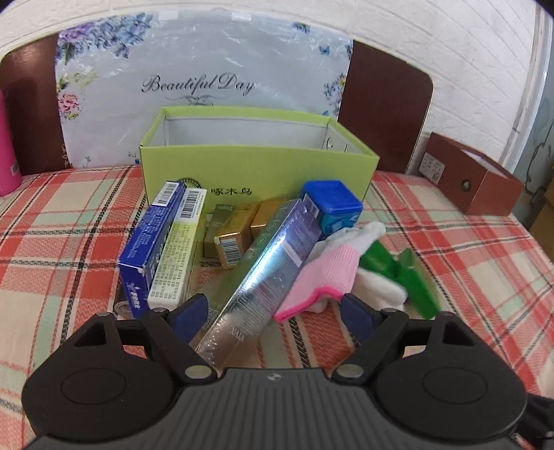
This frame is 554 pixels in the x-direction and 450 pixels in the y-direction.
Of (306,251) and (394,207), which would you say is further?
(394,207)

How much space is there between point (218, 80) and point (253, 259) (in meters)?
0.297

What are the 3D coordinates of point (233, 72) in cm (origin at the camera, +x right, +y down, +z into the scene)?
(-5.9, -23.9, 32.3)

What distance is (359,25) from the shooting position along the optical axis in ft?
1.030

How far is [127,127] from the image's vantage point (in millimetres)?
335

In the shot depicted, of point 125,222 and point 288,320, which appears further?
point 125,222

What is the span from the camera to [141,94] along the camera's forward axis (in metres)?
0.306

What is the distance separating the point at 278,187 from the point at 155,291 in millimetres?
189

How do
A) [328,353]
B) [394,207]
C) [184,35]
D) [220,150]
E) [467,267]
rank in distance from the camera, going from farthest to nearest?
[394,207] → [467,267] → [184,35] → [220,150] → [328,353]

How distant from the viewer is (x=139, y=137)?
1.154 ft

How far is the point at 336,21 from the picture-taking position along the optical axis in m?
0.307

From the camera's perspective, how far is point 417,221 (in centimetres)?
36.3

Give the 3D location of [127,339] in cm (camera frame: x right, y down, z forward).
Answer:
(-5.7, 4.1, 8.3)

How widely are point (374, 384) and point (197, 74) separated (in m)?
0.399

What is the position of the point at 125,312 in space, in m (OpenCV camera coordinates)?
(-0.121, 0.064, 0.178)

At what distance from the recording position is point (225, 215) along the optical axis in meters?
0.257

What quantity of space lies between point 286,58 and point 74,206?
36.8 cm

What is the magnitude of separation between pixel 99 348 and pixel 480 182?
55.8cm

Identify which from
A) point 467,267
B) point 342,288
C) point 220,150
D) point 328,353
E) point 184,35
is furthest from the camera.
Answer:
point 467,267

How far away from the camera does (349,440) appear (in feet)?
0.121

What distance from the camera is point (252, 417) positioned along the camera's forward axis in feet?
0.146

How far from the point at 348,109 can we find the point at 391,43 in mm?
170
